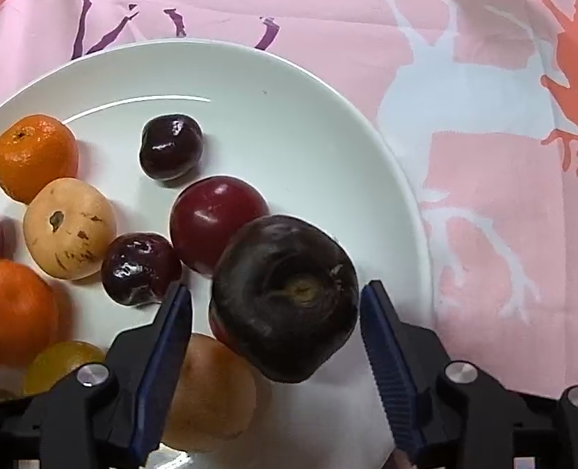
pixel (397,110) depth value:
215mm
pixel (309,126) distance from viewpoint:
189mm
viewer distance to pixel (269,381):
157mm
